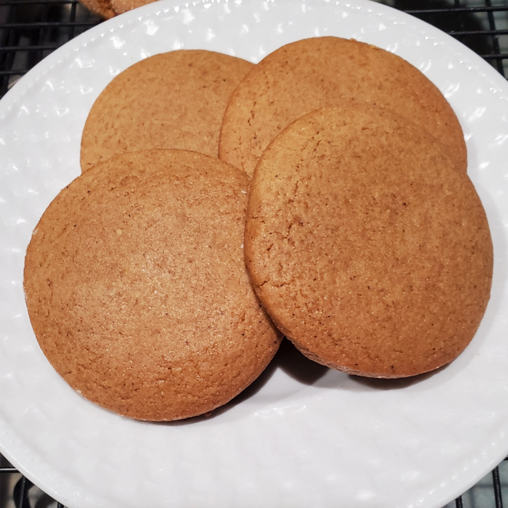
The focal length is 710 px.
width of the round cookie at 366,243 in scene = 7.7 centimetres
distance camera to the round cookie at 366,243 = 19.2 centimetres
